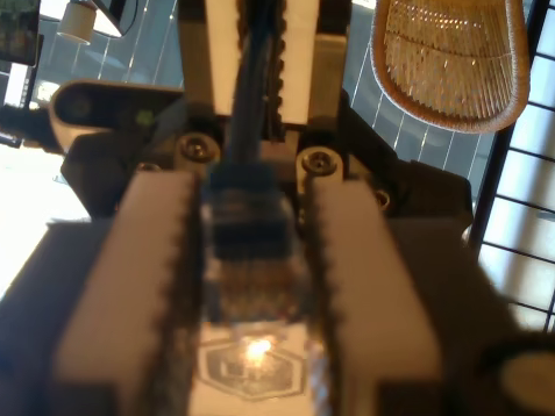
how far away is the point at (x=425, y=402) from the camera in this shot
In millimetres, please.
70 mm, roughly.
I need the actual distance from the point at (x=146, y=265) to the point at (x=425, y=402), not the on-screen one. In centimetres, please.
roughly 3.8 cm
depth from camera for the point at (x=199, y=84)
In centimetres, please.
16.5 cm from the camera.
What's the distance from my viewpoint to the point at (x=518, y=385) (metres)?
0.070 m or so.
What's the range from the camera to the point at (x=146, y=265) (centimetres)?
Roughly 8.9 cm.
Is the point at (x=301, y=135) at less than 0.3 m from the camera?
yes
